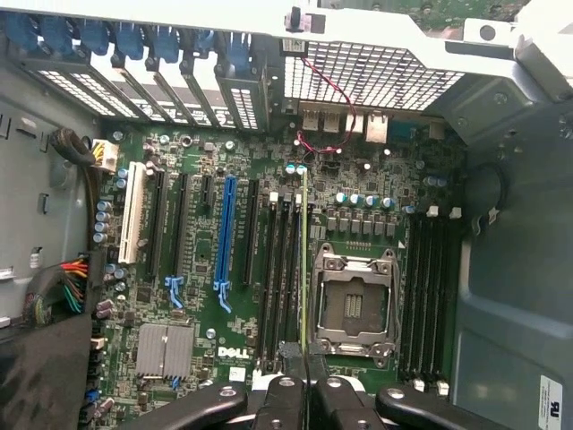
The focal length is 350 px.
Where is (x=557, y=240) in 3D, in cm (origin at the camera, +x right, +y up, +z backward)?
(15.9, -1.3, -20.4)

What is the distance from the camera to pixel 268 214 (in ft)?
1.02

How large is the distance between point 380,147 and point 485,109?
0.10m

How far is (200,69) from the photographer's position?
0.21 metres

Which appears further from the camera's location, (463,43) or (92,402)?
(92,402)

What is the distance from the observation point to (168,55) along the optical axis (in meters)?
0.20

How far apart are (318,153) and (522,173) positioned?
155 millimetres

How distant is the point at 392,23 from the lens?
0.17 meters

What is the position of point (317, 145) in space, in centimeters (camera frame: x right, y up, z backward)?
(2.8, 6.5, -31.3)

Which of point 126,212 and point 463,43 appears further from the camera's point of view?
point 126,212

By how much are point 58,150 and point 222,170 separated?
0.406ft

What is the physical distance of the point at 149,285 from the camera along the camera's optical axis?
0.31 m

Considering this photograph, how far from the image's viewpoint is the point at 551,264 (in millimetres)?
208

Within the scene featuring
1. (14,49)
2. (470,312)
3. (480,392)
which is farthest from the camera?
(470,312)

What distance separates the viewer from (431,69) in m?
0.18

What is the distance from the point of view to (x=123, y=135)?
31.4cm

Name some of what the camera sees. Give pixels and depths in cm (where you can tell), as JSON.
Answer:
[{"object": "ram", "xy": [304, 260]}, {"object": "CPU socket", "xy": [355, 305], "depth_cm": 30.6}]

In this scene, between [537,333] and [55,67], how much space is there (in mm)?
339
